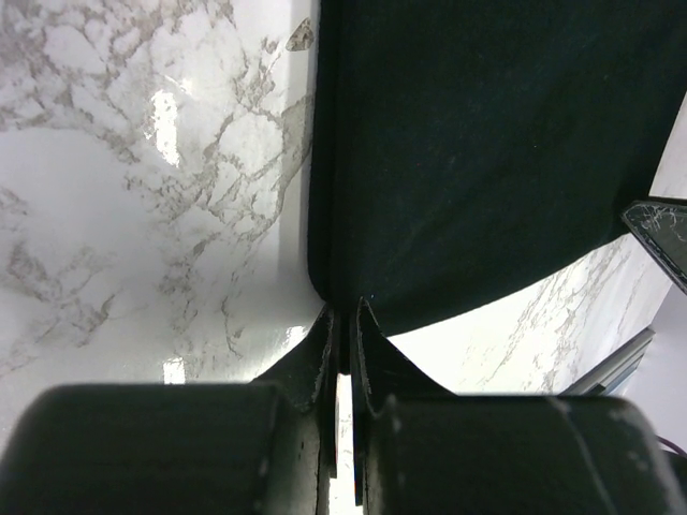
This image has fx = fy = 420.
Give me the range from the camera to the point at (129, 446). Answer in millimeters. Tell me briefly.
The range from the camera to the point at (129, 446) is 31 mm.
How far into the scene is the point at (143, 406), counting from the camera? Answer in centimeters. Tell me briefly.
The estimated depth of the point at (143, 406) from the camera is 3.3 cm.
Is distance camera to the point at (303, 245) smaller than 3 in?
No
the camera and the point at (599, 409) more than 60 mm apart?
No
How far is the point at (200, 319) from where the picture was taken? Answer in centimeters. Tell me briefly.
The depth of the point at (200, 319) is 11.9 cm.
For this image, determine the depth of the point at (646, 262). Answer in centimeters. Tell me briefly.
In this image, the depth of the point at (646, 262) is roughly 43.6 cm.
